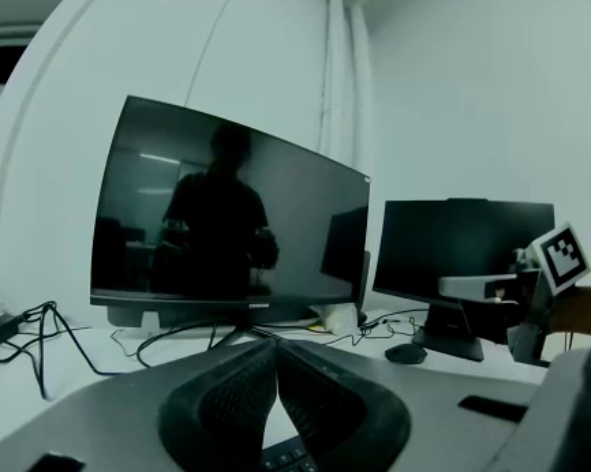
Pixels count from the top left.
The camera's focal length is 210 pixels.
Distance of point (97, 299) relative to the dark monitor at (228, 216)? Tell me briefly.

The distance is about 26.7 cm.

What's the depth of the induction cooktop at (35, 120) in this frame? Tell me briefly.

This photo doesn't show any induction cooktop.

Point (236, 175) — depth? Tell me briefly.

It's 36.6 cm away.

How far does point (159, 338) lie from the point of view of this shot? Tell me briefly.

The camera is 34.8 cm from point (159, 338).

